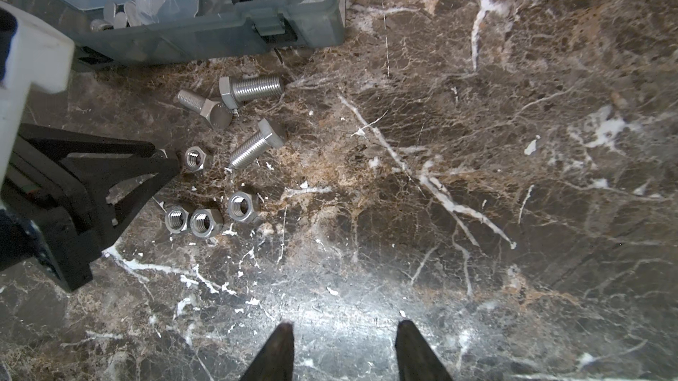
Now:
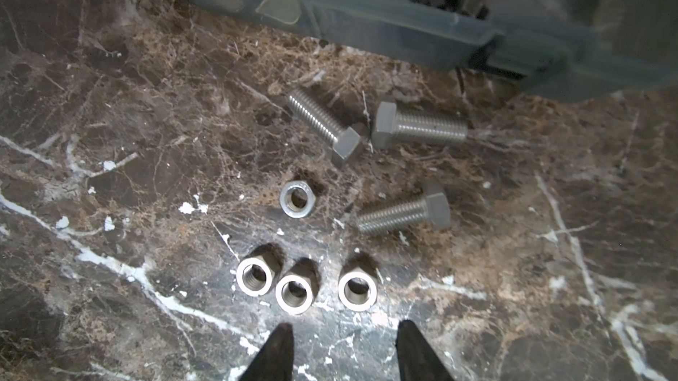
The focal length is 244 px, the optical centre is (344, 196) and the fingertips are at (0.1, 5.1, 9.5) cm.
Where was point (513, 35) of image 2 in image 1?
[252, 14]
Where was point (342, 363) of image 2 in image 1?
[250, 272]
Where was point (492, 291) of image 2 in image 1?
[334, 183]
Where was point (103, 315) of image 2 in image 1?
[92, 289]
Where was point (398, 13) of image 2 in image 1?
[197, 25]
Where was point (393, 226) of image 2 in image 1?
[253, 157]
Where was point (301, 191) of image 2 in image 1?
[195, 153]
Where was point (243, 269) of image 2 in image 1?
[169, 217]
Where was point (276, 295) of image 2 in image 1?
[193, 231]
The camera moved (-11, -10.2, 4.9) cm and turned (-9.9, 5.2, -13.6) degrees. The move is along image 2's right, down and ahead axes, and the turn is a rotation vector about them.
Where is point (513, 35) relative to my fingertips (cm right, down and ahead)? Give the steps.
In image 1: (252, 14)
Lens distortion: small
With the camera's turn undone = (252, 14) rotated by (9.9, -5.2, 13.6) degrees = (269, -95)
Disparity in x = 269 - 513 = -244 px
Pixels from centre = 269 - 344 = -75 px
Depth = (focal length × move right - pixels from centre × move ahead) / disparity = (244 × (-11) - (-75) × 4.9) / (-244) = (-2684 - (-367.5)) / (-244) = -2316.5 / (-244) = 9.5 cm
Right of the camera ≈ 6.6 cm
Down from the camera ≈ -5.8 cm
Offset = (right, down, depth) - fingertips = (6.6, -5.8, 9.5) - (0.1, 5.1, 9.5) = (6.5, -10.9, 0.0) cm
Between the fingers? no
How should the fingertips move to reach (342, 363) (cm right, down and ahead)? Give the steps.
In image 1: (250, 272)
Lens distortion: small
With the camera's turn undone = (250, 272) rotated by (9.9, -5.2, 13.6) degrees = (216, 203)
Disparity in y = 203 - 363 = -160 px
Pixels from centre = 203 - 196 = 7 px
Depth = (focal length × move down - pixels from centre × move ahead) / disparity = (244 × (-10.2) - 7 × 4.9) / (-160) = (-2488.8 - 34.3) / (-160) = -2523.1 / (-160) = 15.8 cm
Right of the camera ≈ -0.1 cm
Down from the camera ≈ 10.1 cm
Offset = (right, down, depth) - fingertips = (-0.1, 10.1, 15.8) - (0.1, 5.1, 9.5) = (-0.2, 5.0, 6.3) cm
Between the fingers? no
